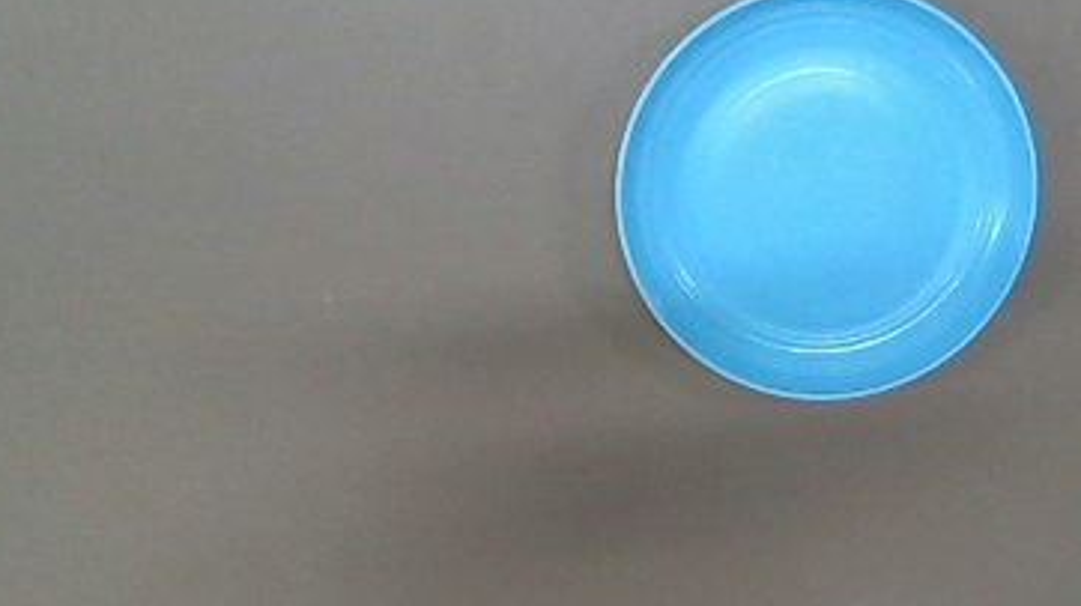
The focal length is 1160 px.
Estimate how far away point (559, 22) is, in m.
0.547
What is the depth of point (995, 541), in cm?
59.9
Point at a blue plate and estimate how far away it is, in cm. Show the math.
Location: (828, 159)
Edges: (616, 191), (1034, 191)
Size in the image = 1034 - 616 = 418 px
True size ≈ 19.6 cm
Depth = focal length · true size / size in the image = 1160 · 19.6 / 418 = 54.4 cm
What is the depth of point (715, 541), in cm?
59.6
